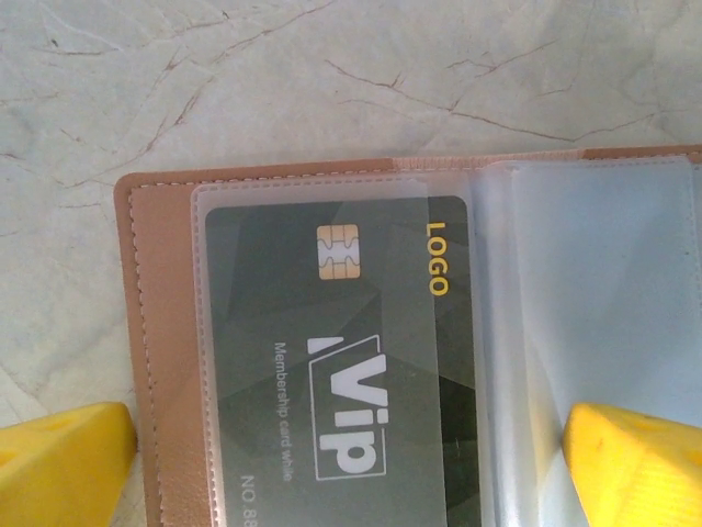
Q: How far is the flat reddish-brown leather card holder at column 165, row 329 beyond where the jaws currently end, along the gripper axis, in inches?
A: 0.3 inches
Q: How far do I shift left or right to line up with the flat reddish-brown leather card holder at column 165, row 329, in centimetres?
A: 3.9 centimetres to the left
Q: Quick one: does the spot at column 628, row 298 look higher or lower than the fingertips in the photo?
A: higher
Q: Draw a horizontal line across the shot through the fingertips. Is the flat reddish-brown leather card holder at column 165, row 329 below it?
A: no
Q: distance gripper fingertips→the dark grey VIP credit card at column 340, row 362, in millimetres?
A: 15 millimetres
